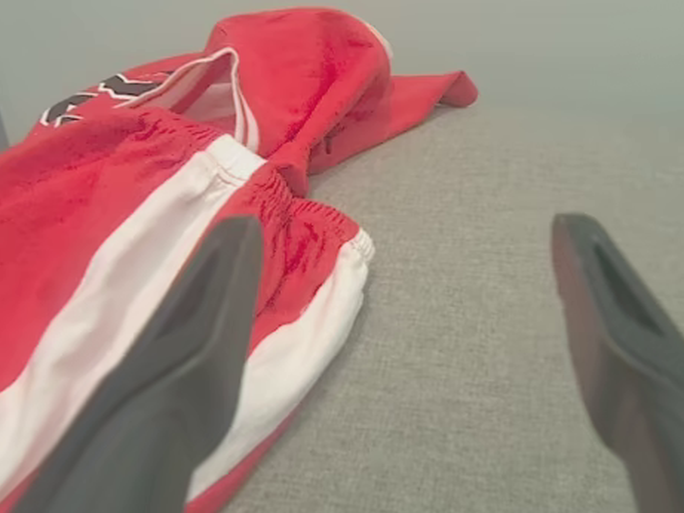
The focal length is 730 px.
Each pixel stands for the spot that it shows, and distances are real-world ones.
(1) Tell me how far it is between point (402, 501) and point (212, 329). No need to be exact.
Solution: Approximately 0.16 m
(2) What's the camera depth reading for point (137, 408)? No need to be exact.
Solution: Approximately 0.08 m
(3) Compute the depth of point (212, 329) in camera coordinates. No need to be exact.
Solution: Approximately 0.09 m
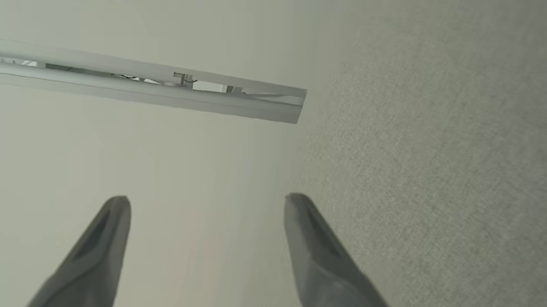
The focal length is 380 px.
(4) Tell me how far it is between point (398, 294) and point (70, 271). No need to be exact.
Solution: Approximately 0.17 m
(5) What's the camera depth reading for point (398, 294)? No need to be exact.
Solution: Approximately 0.20 m
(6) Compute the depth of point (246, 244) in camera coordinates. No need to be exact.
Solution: Approximately 0.89 m
